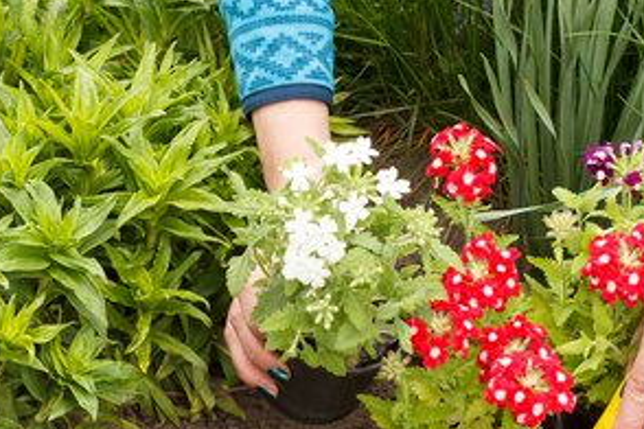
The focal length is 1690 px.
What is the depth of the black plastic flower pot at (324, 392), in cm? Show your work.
Edge pixels: (277, 382), (371, 385)
Physical size ≈ 13.5 cm
Apparent size = sqrt((371 - 277)^2 + (385 - 382)^2) = 94 px
Depth = focal length * physical size / apparent size = 1690 * 13.5 / 94 = 242.7 cm
